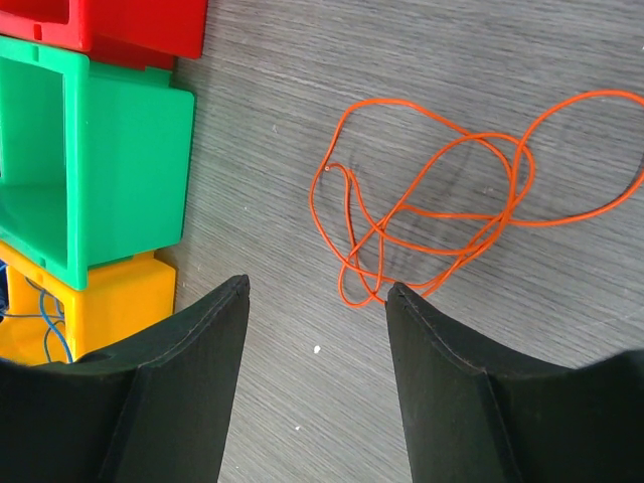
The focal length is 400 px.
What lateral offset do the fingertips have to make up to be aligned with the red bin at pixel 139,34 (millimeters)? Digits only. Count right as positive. -91
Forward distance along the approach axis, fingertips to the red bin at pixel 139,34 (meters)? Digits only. 0.124
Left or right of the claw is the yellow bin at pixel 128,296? left
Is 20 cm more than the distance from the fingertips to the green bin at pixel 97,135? Yes.
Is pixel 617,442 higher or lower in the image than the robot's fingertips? Lower.
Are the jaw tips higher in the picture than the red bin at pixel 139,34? No.
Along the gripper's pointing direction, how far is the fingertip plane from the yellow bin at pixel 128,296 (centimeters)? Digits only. 4.9
